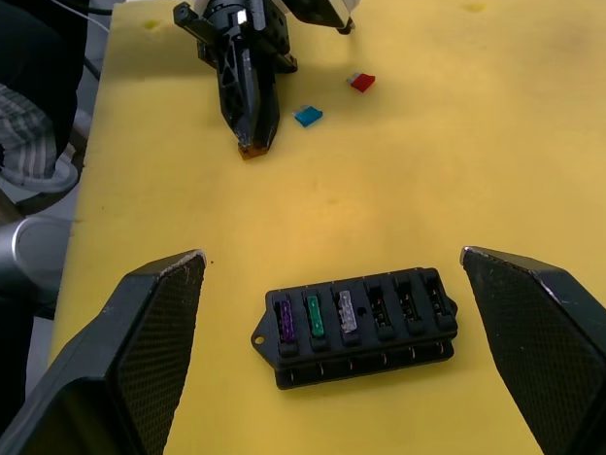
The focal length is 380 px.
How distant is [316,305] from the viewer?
0.184 metres

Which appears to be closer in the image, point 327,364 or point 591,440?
point 591,440

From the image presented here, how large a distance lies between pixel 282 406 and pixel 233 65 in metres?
0.221

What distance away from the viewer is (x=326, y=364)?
183 millimetres

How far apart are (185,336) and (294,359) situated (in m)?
0.099

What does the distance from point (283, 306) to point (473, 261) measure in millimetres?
108

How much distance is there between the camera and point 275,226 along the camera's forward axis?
0.803 ft

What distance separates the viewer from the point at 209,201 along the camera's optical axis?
0.255 m

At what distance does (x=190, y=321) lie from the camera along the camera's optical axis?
9.2 centimetres

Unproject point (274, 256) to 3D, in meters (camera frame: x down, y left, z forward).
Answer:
(0.018, 0.018, 0.233)

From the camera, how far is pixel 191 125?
0.956 ft

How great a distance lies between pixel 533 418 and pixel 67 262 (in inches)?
9.91

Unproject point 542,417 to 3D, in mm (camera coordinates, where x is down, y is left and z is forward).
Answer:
(36, -45, 71)

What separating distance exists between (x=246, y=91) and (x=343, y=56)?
0.117m

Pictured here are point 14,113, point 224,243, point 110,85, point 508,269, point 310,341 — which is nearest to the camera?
point 508,269

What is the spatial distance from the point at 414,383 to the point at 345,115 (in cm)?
19.7

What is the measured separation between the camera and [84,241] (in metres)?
0.241

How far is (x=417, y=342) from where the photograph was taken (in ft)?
0.595

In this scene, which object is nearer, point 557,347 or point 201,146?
point 557,347

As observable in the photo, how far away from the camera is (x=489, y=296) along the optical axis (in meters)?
0.091

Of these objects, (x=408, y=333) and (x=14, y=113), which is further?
(x=14, y=113)

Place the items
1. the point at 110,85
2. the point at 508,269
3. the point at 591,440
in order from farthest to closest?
the point at 110,85
the point at 508,269
the point at 591,440

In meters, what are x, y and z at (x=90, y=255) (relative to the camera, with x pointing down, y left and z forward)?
(0.018, 0.133, 0.236)
